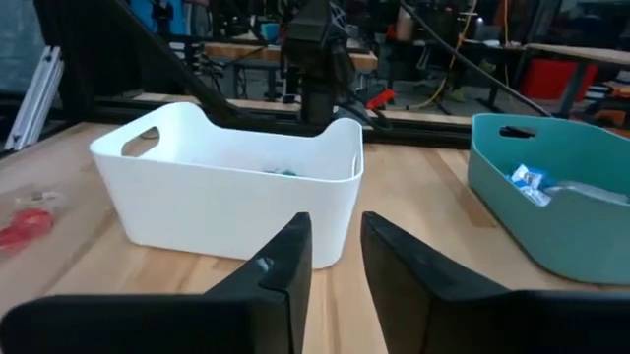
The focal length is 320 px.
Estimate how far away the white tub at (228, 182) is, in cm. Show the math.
True size ≈ 17.7 cm
Opposite edges: (99, 170), (357, 196)
Apparent size = sqrt((357 - 99)^2 + (196 - 170)^2) = 259 px
Distance = focal length * true size / apparent size = 320 * 17.7 / 259 = 21.9 cm
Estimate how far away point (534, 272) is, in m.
0.258
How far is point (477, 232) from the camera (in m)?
0.305
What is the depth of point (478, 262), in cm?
26.7
